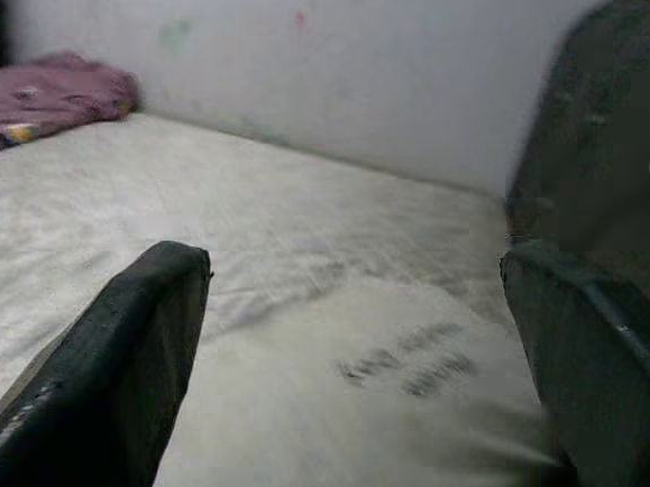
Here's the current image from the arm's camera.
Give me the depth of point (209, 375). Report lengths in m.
0.387

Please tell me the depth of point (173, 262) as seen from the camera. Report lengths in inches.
3.4

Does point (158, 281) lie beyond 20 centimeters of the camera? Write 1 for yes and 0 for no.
0

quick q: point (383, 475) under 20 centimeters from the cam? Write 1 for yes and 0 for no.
0

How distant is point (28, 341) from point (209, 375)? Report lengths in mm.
343

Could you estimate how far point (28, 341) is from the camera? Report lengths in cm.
58.6

